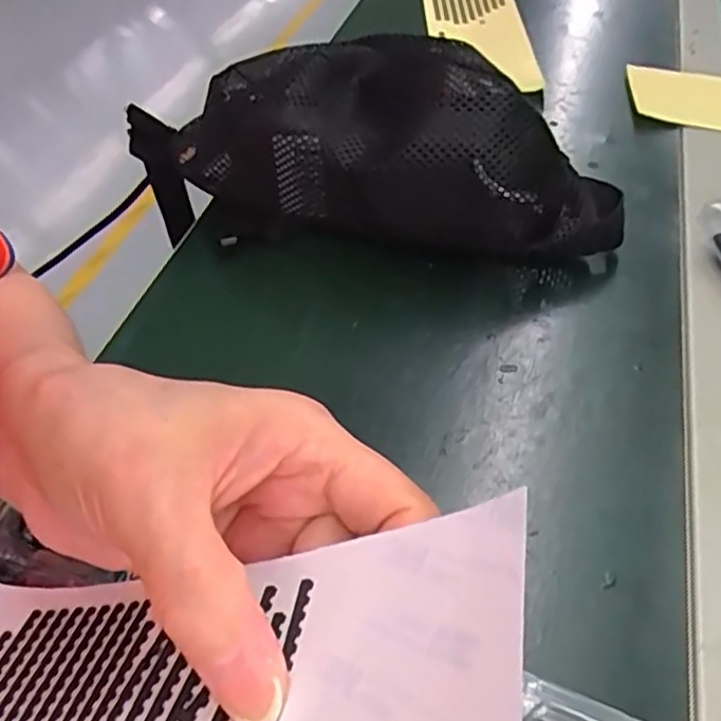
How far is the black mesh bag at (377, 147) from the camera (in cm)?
42.4
